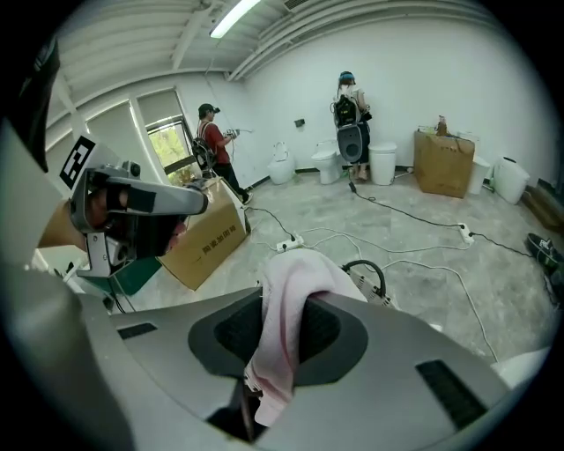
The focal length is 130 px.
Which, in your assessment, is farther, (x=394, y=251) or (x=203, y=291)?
(x=203, y=291)

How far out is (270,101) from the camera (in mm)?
2208

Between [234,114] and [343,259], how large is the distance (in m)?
3.256

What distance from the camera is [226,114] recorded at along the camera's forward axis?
2176 millimetres

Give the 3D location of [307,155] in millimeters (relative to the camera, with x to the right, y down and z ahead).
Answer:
(529, -1411, 2561)

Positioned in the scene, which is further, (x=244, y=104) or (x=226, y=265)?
(x=244, y=104)

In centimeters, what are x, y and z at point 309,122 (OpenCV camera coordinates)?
(52.4, -187.1, 210.7)

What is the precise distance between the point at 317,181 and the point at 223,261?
1.842 metres

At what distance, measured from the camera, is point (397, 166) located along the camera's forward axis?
1683mm

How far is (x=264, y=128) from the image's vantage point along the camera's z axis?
2.677 metres

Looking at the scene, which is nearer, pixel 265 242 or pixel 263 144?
pixel 265 242

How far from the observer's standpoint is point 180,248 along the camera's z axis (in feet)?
2.725

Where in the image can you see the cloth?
(283,335)

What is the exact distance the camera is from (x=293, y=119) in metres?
2.219

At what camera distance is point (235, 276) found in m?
0.988

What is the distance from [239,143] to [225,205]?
2205mm

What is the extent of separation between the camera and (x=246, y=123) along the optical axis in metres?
2.530

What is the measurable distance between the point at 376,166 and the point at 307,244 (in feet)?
4.375
